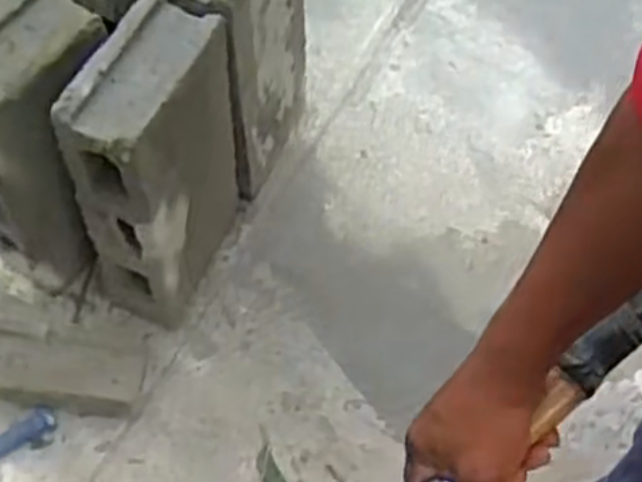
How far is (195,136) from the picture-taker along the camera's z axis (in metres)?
1.183

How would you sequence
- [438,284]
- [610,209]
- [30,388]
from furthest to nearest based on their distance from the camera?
[438,284], [30,388], [610,209]

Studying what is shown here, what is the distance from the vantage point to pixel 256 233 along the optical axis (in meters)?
1.458

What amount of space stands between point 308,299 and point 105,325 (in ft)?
0.928

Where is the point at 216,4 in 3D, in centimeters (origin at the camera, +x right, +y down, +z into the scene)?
(-11.5, -26.0, 111.8)

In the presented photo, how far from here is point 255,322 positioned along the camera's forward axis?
1.372m

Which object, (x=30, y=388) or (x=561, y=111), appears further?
(x=561, y=111)

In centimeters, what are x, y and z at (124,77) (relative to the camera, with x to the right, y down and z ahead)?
(-20.9, -17.3, 108.0)

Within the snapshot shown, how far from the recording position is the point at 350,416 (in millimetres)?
1306

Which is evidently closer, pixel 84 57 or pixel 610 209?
pixel 610 209

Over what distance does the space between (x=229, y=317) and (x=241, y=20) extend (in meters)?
0.417

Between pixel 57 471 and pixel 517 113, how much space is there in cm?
86.3

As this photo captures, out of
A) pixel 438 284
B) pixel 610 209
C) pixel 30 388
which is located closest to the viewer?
pixel 610 209

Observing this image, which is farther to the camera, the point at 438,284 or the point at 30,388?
the point at 438,284

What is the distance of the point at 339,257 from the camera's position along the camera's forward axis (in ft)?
4.727

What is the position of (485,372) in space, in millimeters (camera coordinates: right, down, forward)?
(98, 78, 576)

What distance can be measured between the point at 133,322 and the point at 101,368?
0.084m

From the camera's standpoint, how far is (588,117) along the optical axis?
1.537 metres

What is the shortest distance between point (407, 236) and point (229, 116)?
35.1cm

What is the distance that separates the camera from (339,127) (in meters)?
1.521

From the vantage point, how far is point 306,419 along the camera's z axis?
1.302 metres

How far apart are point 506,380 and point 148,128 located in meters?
0.597

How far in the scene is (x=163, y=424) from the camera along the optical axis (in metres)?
1.308
